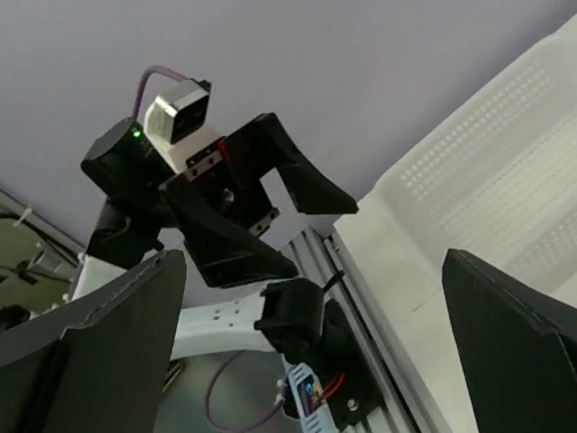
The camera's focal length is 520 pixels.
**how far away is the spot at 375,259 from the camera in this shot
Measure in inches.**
roughly 31.7 inches

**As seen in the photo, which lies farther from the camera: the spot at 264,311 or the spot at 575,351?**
the spot at 264,311

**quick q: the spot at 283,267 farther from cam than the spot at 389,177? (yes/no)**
no

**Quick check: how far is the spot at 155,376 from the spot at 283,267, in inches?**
roughly 11.2 inches

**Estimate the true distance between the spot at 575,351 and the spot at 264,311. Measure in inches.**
roughly 23.3 inches

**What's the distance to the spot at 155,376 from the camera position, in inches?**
roughly 4.9 inches

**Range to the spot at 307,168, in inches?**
roughly 18.7 inches

